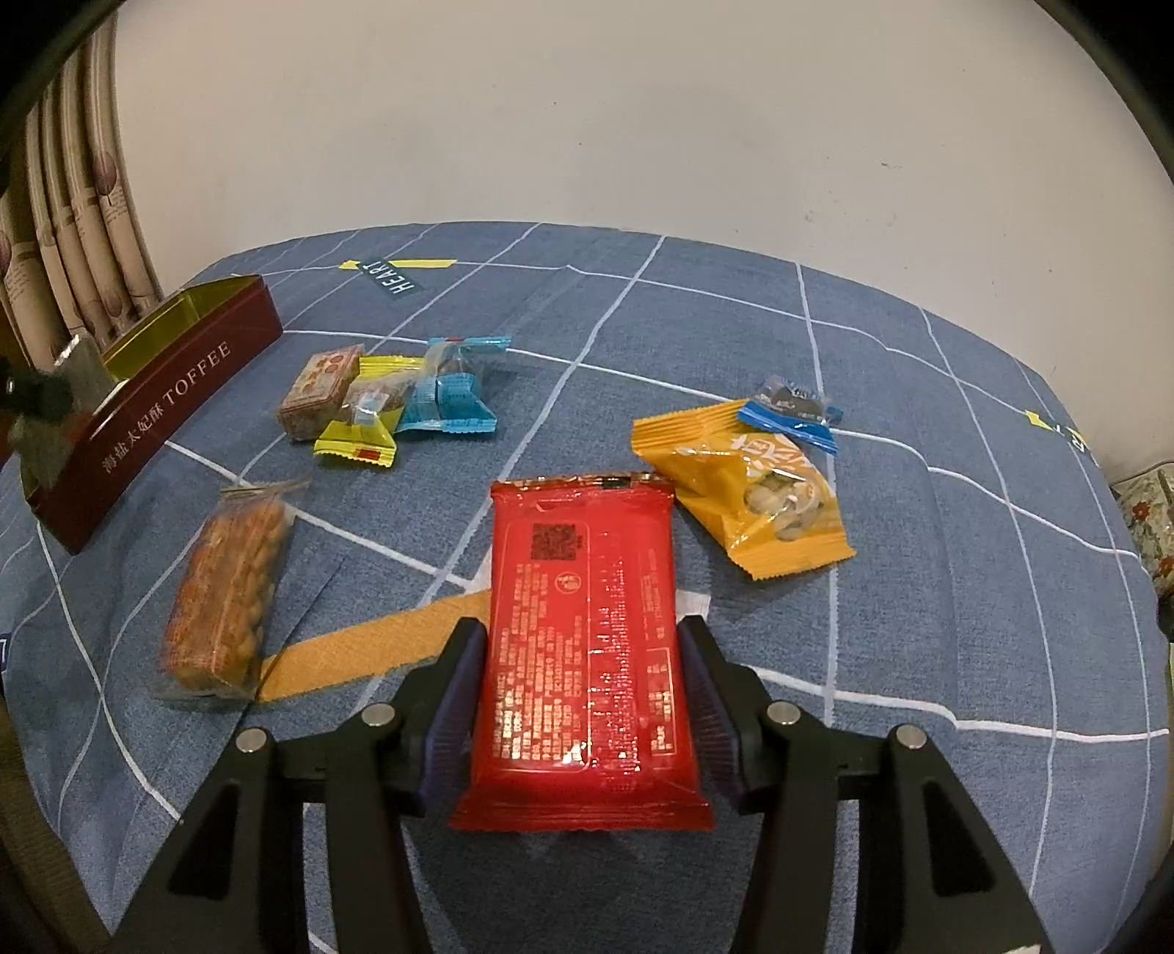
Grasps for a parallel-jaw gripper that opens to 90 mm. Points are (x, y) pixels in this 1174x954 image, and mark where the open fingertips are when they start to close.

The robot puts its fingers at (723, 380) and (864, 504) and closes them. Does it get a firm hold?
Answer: Yes

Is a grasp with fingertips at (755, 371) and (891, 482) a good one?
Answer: No

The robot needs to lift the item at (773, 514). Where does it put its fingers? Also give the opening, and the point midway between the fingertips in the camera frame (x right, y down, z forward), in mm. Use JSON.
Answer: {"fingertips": [[616, 454], [837, 470]], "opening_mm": 90, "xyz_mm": [59, -17, 162]}

